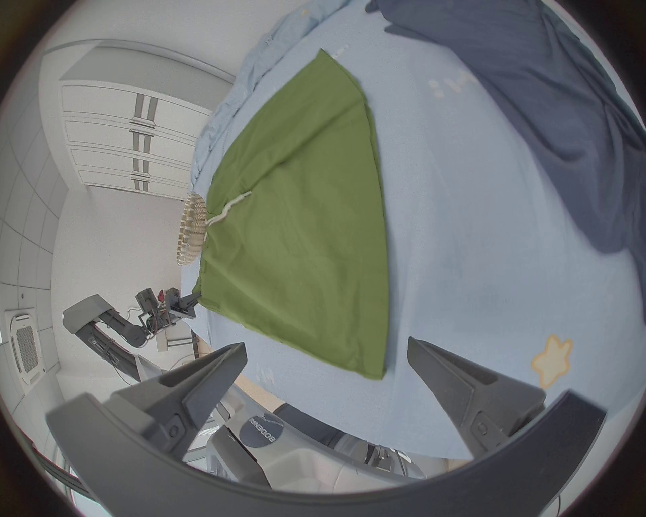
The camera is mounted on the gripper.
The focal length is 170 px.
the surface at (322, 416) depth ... 0.162 meters
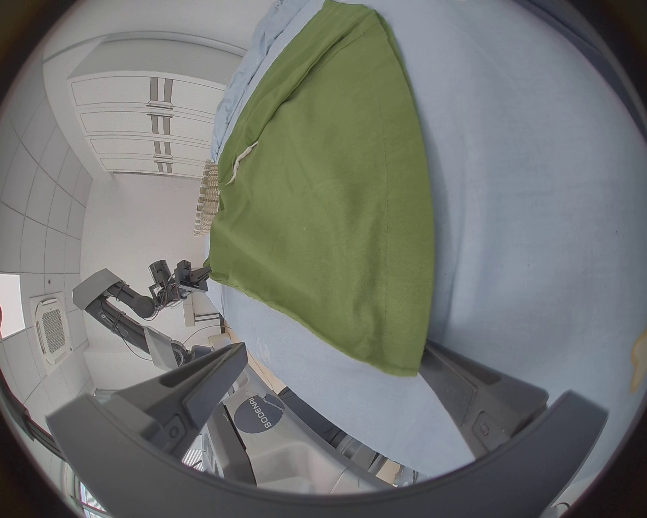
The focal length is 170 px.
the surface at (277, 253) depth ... 0.162 meters
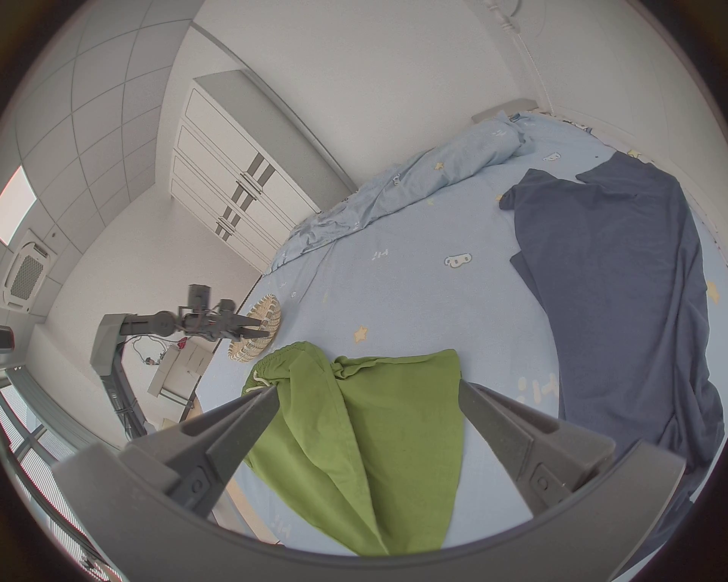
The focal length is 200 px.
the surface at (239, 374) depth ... 0.631 meters
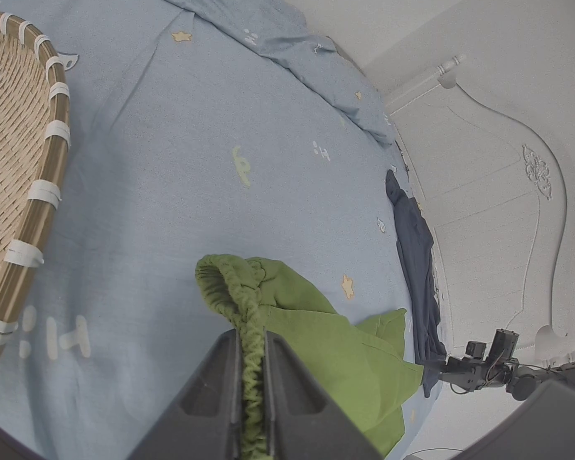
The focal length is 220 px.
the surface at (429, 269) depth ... 0.734 meters
